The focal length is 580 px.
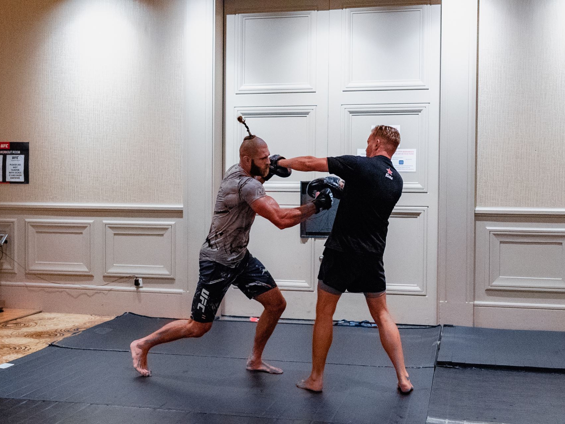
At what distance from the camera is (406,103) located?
17.5 feet

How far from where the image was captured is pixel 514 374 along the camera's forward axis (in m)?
3.82

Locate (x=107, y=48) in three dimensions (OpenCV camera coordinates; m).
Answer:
(-1.72, -1.60, 5.75)

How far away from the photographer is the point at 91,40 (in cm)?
578

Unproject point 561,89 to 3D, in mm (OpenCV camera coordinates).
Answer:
(2392, -1051, 4992)

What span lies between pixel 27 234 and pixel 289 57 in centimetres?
317

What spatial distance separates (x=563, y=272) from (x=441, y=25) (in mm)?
2412

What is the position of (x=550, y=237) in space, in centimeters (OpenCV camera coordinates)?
(232, 22, 504)

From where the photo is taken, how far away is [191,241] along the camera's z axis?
5557 millimetres

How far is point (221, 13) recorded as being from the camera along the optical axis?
5660mm

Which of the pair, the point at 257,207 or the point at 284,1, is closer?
the point at 257,207

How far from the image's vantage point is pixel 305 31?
18.1ft

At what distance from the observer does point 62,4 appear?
582 centimetres

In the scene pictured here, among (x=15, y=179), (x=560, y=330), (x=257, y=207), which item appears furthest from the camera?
(x=15, y=179)

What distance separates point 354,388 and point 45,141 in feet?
13.4

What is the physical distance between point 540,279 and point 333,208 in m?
1.89

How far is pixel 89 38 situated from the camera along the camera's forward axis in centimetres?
578

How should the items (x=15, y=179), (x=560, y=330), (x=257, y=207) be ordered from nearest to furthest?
(x=257, y=207)
(x=560, y=330)
(x=15, y=179)

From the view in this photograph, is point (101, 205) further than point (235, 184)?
Yes

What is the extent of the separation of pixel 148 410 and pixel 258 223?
276cm

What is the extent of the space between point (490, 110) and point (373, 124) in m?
1.03

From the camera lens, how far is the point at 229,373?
3819 mm
